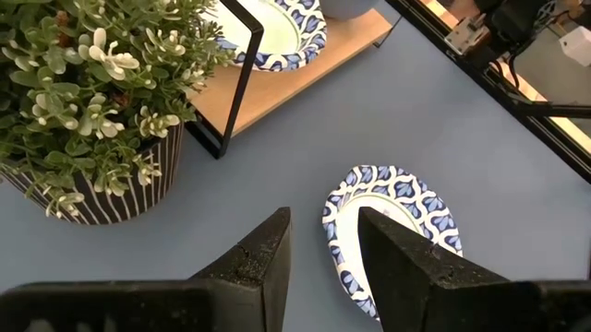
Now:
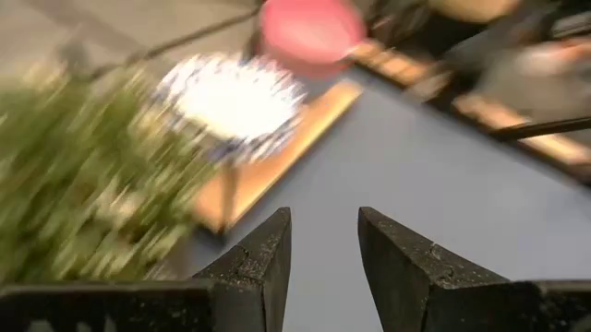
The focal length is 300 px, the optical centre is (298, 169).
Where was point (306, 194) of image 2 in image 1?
[313, 121]
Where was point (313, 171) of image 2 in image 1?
[325, 101]
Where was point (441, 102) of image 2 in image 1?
[471, 59]
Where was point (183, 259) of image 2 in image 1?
[179, 156]
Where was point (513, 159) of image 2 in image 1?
[526, 134]
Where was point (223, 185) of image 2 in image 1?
[231, 91]
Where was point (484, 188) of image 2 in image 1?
[490, 156]
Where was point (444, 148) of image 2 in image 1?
[462, 108]
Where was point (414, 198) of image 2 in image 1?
[420, 150]
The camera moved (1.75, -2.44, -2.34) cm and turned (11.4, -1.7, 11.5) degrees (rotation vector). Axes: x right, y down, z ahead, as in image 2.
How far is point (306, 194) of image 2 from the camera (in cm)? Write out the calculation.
Same point in image 1: (313, 121)
Lens distortion: small
With the camera's turn undone = (313, 121) rotated by (-11.4, 1.7, -11.5) degrees = (318, 178)
Disparity in y = 178 - 194 = -16 px
Pixels from centre = 178 - 169 = 9 px
Depth = (focal length · move down - pixels from centre · move ahead) / disparity = (300 · (-2.44) - 9 · (-2.34)) / (-16) = (-732 - (-21.06)) / (-16) = -710.94 / (-16) = 44.4 cm
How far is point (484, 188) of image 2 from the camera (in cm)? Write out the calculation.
Same point in image 1: (490, 156)
Lens distortion: small
With the camera's turn undone = (490, 156) rotated by (-11.4, 1.7, -11.5) degrees = (502, 176)
Disparity in x = 502 - 484 = 18 px
Pixels from centre = 502 - 298 = 204 px
Depth = (focal length · move right - pixels from centre · move ahead) / disparity = (300 · 1.75 - 204 · (-2.34)) / 18 = (525 - (-477.36)) / 18 = 1002.36 / 18 = 55.7 cm
